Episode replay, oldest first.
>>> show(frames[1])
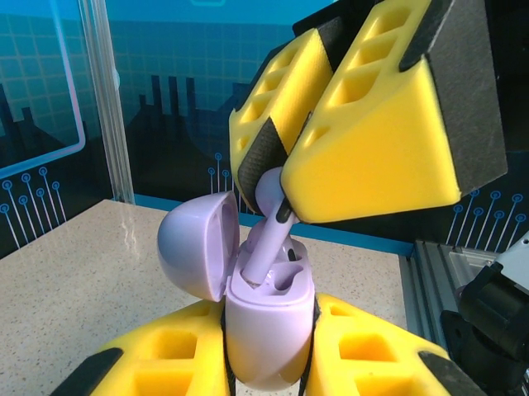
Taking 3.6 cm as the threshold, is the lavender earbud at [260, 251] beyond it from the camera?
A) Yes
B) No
A)
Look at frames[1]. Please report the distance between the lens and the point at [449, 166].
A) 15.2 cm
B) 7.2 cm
B)
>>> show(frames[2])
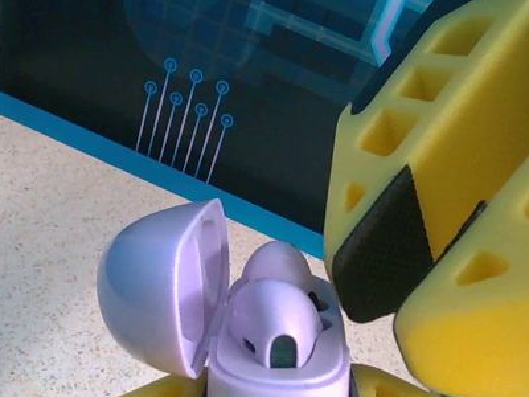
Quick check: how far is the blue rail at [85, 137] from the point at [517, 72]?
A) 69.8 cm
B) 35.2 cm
A)
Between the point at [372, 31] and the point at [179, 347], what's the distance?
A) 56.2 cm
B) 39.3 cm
A)
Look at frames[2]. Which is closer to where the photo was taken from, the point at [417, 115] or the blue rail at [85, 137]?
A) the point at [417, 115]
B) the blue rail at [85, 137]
A)
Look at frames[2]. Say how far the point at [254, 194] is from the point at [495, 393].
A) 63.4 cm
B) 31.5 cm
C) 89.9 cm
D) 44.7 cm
A)
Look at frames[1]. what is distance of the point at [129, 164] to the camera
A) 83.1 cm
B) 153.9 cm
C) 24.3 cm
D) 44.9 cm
A)
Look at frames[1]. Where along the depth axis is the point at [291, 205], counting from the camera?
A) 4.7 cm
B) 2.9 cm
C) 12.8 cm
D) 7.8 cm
D)
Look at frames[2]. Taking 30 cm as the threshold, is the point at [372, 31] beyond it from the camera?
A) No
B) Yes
B)
